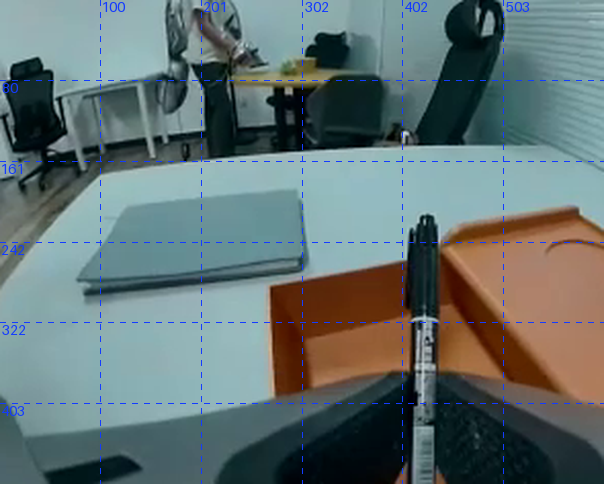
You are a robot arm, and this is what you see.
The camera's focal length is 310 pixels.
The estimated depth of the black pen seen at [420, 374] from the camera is 0.11m.
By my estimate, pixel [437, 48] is 1.13m from the camera.
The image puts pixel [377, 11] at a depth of 1.84m.
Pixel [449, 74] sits 0.81m from the camera.
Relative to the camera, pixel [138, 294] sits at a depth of 0.29m.
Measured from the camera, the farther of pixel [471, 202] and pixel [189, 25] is pixel [189, 25].
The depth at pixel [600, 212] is 0.32m.
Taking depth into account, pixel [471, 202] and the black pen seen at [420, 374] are 0.35m apart.
